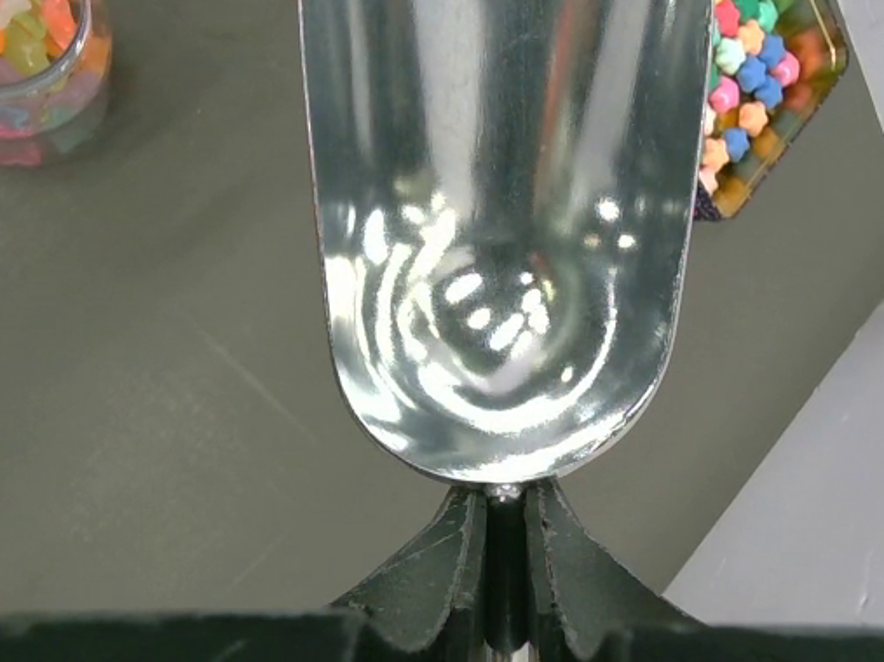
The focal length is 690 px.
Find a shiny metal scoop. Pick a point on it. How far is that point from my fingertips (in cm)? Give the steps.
Where the fingertips would meet: at (512, 483), depth ~ 14.9 cm
Shiny metal scoop: at (504, 114), depth ~ 12.1 cm
Forward = object depth - fingertip depth = 12.1 - 14.9 = -2.8 cm
Right of the fingertips ~ -0.1 cm
Down from the fingertips ~ -6.9 cm
Total distance = sqrt(forward**2 + right**2 + down**2) = sqrt((-2.8)**2 + (-0.1)**2 + (-6.9)**2) = 7.4 cm
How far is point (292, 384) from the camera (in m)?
0.364
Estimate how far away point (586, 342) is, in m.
0.128
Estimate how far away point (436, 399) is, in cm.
12.7
